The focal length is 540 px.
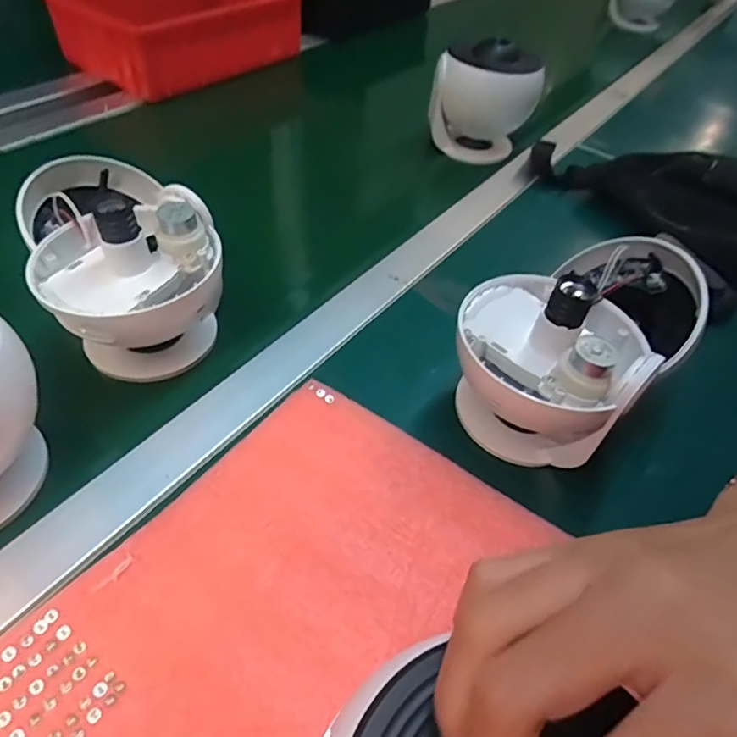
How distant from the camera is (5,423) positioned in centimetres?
27.8

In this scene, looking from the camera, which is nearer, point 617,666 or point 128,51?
point 617,666

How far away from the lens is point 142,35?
0.63m

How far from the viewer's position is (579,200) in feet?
1.91

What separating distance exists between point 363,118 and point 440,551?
1.32 metres

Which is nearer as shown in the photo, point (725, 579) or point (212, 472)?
point (725, 579)

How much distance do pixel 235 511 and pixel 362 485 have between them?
7.4 cm

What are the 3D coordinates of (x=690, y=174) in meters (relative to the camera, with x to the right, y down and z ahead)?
(0.315, -0.189, 0.532)

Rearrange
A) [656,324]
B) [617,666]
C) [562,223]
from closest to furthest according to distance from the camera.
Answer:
[617,666], [656,324], [562,223]

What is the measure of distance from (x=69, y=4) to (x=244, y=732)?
794mm

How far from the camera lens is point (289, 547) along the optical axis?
29.6 cm

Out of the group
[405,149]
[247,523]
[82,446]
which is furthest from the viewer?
[405,149]

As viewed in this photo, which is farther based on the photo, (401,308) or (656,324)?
(401,308)

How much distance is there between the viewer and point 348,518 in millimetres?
310

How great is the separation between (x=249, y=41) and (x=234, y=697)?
0.82 metres

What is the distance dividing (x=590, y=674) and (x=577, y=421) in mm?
196

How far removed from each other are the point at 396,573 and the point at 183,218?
259 mm

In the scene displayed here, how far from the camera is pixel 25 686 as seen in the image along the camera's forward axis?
0.803 feet

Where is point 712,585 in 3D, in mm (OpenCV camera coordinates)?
(82, 52, 131)

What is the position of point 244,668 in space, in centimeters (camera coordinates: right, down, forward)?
(-5.8, 14.0, 25.4)

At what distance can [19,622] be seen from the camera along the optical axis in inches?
10.26

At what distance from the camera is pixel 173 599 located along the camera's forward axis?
272mm

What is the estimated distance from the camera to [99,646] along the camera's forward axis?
0.848 ft
